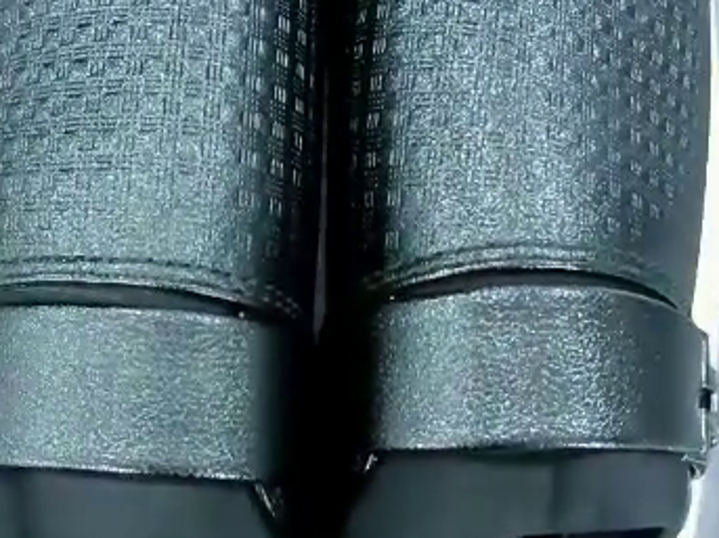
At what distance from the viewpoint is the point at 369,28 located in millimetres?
111

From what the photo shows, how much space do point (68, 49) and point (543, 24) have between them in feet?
0.215

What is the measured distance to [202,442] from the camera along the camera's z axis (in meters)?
0.091

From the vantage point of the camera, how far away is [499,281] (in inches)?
3.86

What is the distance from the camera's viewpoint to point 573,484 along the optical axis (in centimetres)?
9.2

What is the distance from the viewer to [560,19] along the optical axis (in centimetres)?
10.0

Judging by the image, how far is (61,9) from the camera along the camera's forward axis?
0.094 meters

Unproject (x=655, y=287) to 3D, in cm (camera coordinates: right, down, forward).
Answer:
(4.2, 0.3, 10.2)

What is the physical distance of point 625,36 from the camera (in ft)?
0.336

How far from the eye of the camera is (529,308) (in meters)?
0.096

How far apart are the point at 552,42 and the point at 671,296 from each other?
4.0 cm

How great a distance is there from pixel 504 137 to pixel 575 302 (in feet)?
0.079

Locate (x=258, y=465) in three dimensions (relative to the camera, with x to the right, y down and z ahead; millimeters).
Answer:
(-13, 26, 95)

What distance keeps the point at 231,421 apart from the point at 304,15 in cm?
6.0

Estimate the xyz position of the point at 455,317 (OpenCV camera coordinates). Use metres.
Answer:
(0.013, 0.006, 0.098)

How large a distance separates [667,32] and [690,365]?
0.163ft

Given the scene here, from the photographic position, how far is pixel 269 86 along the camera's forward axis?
10.3 cm
